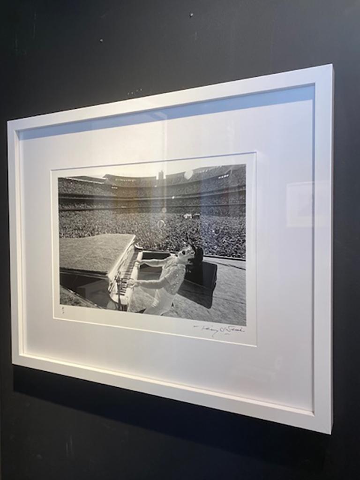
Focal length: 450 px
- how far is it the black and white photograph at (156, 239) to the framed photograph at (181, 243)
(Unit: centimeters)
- 6 centimeters
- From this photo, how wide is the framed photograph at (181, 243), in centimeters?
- 75 centimeters
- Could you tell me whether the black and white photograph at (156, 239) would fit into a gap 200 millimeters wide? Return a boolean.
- false
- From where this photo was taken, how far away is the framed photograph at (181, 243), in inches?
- 38 inches
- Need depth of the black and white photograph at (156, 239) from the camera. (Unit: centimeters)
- 99 centimeters
